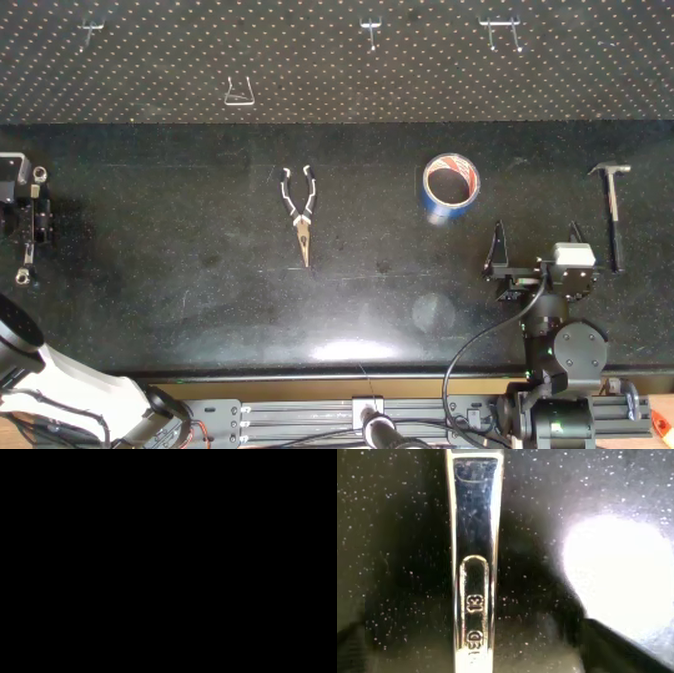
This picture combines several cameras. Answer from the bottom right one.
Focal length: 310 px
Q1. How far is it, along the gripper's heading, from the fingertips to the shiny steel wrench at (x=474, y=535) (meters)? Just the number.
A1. 0.009

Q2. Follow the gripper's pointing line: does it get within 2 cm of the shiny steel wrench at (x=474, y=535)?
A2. No

